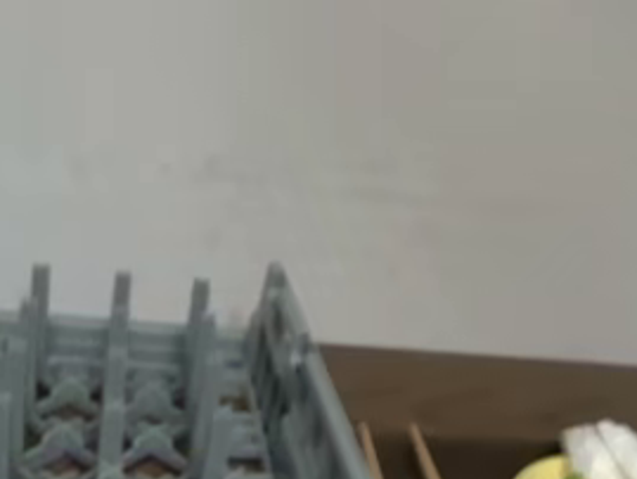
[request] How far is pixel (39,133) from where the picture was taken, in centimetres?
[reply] The camera is 56.8cm from pixel (39,133).
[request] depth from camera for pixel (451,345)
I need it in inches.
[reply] Estimated at 27.7in.
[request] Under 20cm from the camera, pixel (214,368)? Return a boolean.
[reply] False
